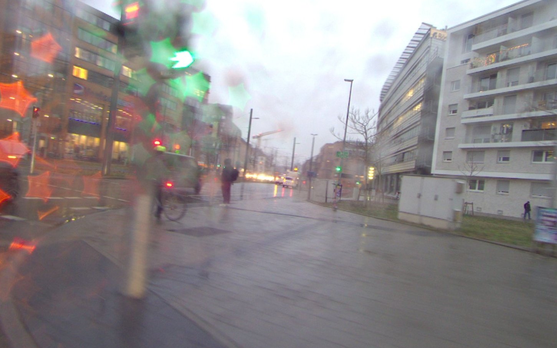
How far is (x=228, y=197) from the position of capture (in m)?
15.0

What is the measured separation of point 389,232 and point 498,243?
3.51 meters

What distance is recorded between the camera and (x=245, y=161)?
52174 mm

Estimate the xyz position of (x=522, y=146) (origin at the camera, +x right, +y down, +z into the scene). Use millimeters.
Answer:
(23967, -2580, 37766)

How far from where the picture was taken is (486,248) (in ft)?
34.3

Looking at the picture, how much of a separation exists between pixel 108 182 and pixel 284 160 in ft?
193

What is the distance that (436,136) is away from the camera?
4789cm

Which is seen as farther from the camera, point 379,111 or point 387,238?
point 379,111

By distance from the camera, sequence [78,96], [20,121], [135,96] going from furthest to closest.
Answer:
[135,96] > [78,96] > [20,121]

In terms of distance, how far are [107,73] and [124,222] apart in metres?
70.7

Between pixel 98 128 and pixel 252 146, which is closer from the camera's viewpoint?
pixel 252 146

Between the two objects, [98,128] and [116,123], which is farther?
[98,128]

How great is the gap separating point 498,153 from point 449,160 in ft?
20.6

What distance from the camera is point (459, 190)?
44.6ft

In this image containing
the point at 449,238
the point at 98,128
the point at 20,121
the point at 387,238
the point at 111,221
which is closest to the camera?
the point at 111,221

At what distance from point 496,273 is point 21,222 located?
360 inches

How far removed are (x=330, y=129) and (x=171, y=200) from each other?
42.9 ft

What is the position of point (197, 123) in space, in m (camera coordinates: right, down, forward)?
(-7.11, -4.22, 32.92)

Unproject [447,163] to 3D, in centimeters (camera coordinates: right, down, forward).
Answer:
(2030, -124, 4610)

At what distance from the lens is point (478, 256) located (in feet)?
29.2

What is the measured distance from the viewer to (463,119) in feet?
144

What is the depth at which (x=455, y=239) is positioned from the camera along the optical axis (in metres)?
11.7

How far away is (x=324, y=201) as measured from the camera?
23296 mm
